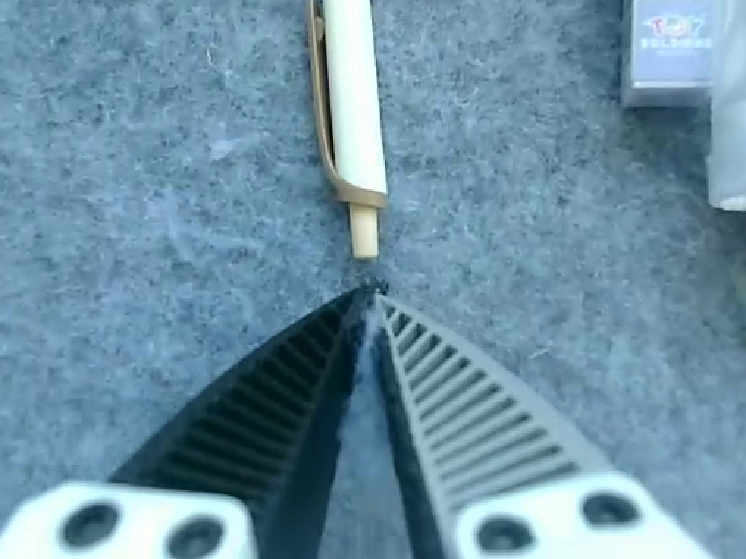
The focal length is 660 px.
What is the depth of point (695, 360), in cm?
13.6
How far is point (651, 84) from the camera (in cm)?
12.9
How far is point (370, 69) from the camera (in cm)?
14.5
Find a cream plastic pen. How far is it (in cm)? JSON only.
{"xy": [347, 74], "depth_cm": 14.4}
